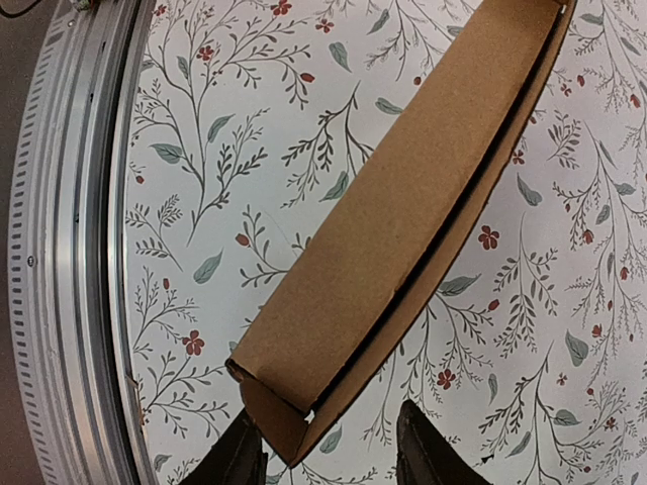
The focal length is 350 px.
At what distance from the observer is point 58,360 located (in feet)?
0.798

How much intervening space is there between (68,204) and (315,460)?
30.3cm

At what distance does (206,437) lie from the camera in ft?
0.753

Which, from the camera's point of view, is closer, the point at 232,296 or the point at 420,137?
the point at 420,137

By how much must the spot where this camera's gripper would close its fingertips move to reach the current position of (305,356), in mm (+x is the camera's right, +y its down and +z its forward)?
(-7, -18, 5)

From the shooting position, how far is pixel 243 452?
7.1 centimetres

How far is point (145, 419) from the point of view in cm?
23.4

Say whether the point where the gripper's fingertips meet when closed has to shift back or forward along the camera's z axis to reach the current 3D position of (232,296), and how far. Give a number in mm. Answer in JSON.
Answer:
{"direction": "forward", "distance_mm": 143}

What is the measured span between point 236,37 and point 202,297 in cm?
21.6

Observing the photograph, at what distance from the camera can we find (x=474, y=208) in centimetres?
9.8

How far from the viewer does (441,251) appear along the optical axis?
9.9cm

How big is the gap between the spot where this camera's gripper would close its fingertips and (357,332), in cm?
2.7

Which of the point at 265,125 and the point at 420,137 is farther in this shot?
the point at 265,125

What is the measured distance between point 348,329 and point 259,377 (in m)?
0.031

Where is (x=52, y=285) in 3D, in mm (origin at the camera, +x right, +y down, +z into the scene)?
(-253, 42, 249)

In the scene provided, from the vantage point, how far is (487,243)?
227 mm

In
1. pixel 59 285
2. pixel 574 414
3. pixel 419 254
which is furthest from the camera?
pixel 59 285

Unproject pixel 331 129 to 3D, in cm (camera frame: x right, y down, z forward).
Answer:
(0.4, -8.0, 24.1)

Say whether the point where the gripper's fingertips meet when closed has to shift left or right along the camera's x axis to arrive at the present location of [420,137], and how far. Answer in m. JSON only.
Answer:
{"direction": "right", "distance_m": 0.028}

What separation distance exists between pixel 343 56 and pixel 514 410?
306 mm

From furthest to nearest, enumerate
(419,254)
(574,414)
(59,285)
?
(59,285)
(574,414)
(419,254)

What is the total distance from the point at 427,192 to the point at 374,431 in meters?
0.196

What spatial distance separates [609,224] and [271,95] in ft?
0.968

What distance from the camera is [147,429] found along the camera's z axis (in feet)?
0.765

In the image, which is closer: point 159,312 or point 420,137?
point 420,137

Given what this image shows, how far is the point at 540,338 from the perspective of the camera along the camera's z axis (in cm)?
21.8

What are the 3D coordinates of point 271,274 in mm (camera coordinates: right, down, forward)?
(-37, 23, 236)
